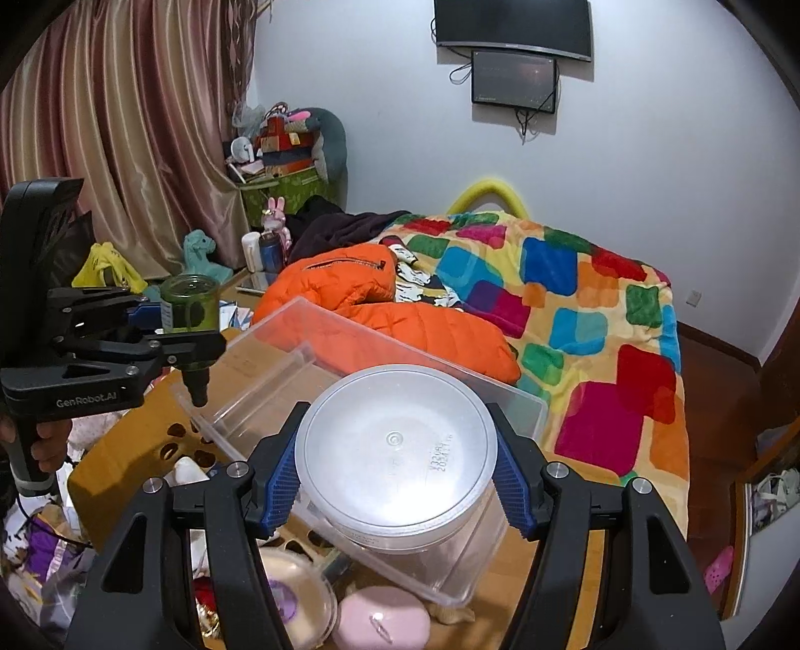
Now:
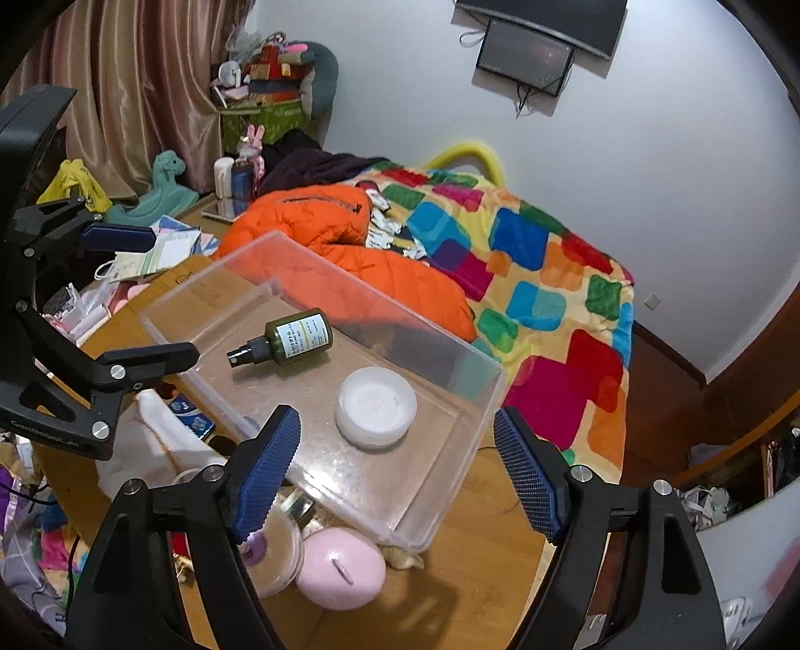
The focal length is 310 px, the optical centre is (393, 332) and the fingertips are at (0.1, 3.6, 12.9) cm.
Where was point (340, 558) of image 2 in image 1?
[379, 617]
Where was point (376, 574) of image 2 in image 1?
[420, 631]
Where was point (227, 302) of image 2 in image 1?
[262, 371]
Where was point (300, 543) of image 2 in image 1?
[334, 603]
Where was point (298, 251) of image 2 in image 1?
[324, 315]
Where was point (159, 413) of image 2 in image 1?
[195, 478]
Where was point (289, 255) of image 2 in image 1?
[316, 320]
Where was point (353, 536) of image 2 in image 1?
[394, 595]
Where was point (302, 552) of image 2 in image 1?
[336, 612]
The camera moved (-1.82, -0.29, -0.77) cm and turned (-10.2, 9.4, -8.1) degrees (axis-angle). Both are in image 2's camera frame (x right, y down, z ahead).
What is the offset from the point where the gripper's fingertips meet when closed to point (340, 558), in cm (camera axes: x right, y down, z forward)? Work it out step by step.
Match in image 1: (379, 617)
Lens distortion: too large to triangulate
Depth ≈ 15.1 cm
Right of the camera ≈ -3.3 cm
Down from the camera ≈ 13.9 cm
From the fingertips = (right, down, depth) − fingertips = (-3.3, 13.9, 15.1) − (0.1, 3.6, 12.9) = (-3.4, 10.3, 2.2) cm
Between the fingers? no
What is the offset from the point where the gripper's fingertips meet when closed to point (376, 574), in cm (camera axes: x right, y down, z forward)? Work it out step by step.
Match in image 1: (420, 631)
Lens distortion: large, but it has little effect on this depth
With the camera's turn undone = (420, 631) rotated by (10.2, -9.4, 8.1) degrees = (335, 539)
Parallax in x = 335 − 376 = -41 px
Pixels from centre = 335 − 393 = -58 px
Depth = (focal length × move right − pixels from centre × move ahead) ÷ parallax = (310 × (-1.82) − (-58) × (-0.77)) ÷ (-41) = (-564.2 − 44.66) ÷ (-41) = -608.86 ÷ (-41) = 14.9 cm
Right of the camera ≈ -1.1 cm
Down from the camera ≈ 15.1 cm
From the fingertips = (right, down, depth) − fingertips = (-1.1, 15.1, 14.9) − (0.1, 3.6, 12.9) = (-1.2, 11.5, 2.0) cm
Between the fingers? no
